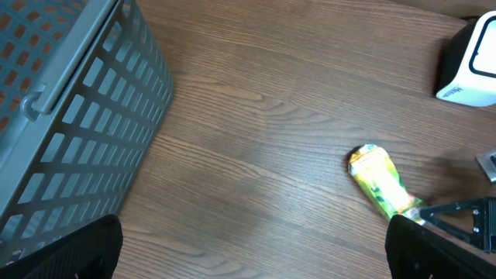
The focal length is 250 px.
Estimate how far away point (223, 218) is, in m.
0.423
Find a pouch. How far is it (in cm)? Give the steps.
Pixel: (380, 186)
Opposite edges: (371, 200), (400, 179)
Size in the image = √((400 − 371)² + (200 − 179)²) = 36 px
Physical size ≈ 5.4 cm
Distance = focal length × physical size ÷ size in the image = 250 × 5.4 ÷ 36 = 37.5 cm
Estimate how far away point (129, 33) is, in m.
0.246
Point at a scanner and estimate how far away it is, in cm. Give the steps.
Pixel: (469, 66)
Opposite edges: (465, 26), (465, 105)
Size in the image = 105 − 26 = 79 px
Physical size ≈ 12.6 cm
Distance = focal length × physical size ÷ size in the image = 250 × 12.6 ÷ 79 = 39.9 cm
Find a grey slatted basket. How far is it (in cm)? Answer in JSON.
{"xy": [69, 101], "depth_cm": 19.7}
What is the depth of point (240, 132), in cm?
44.5
